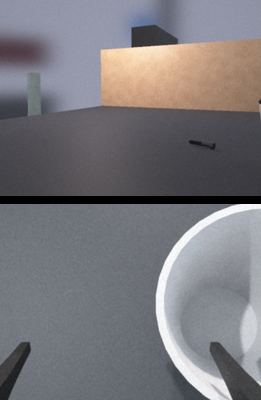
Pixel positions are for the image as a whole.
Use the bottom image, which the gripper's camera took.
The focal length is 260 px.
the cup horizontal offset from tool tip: 2.9 inches right
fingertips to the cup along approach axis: 3.2 inches
